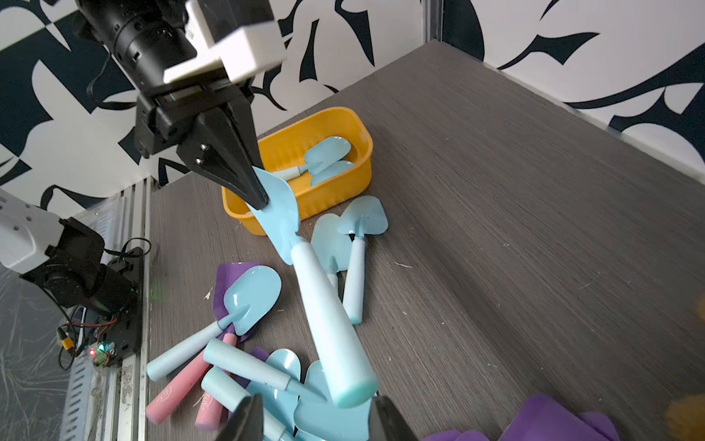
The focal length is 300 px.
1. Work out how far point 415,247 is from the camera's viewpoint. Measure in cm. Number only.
41.0
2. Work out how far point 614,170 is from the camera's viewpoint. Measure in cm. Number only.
42.0
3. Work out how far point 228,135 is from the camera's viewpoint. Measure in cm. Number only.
22.8
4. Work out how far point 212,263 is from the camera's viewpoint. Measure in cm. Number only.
46.6
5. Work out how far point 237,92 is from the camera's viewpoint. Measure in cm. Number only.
24.4
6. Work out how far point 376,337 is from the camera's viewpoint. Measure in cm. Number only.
34.8
